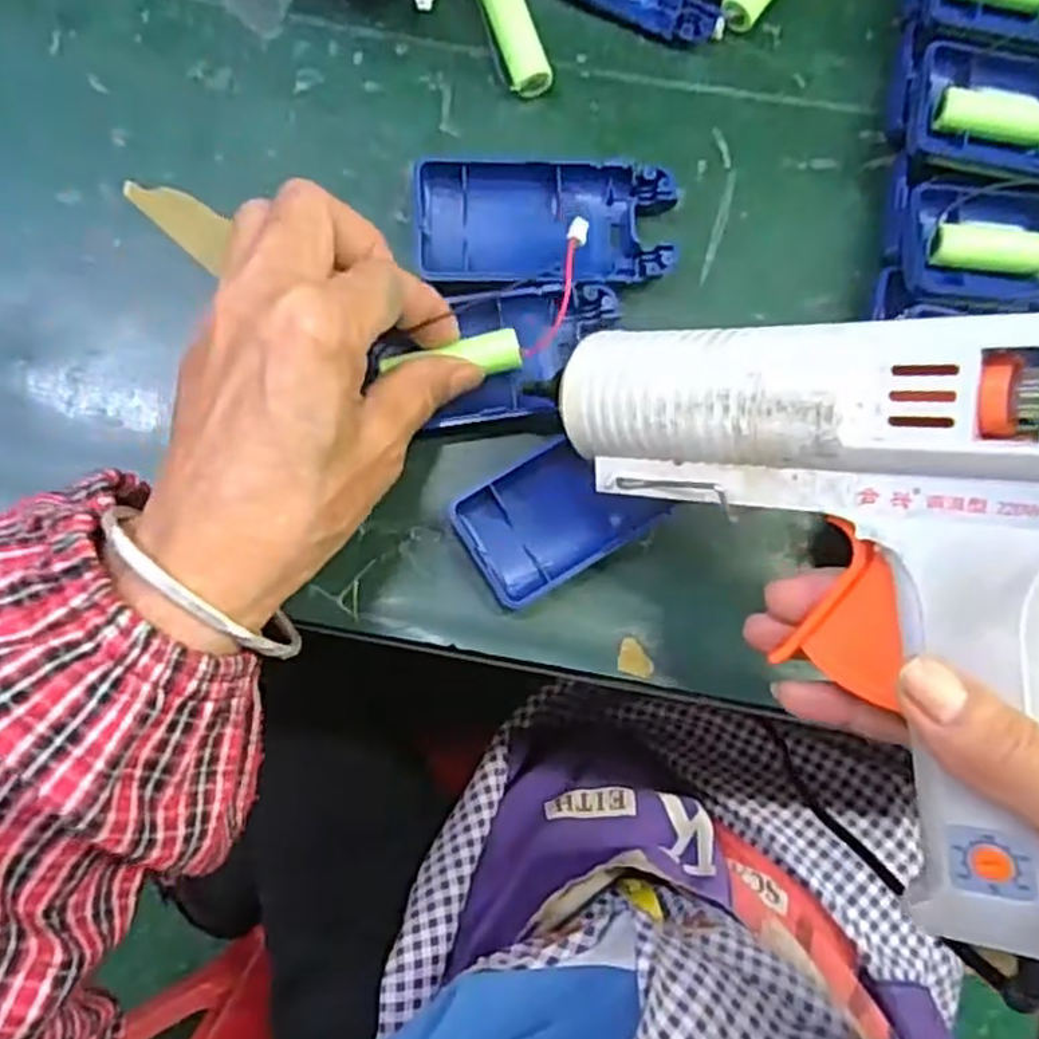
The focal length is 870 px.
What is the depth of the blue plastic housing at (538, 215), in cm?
32.2
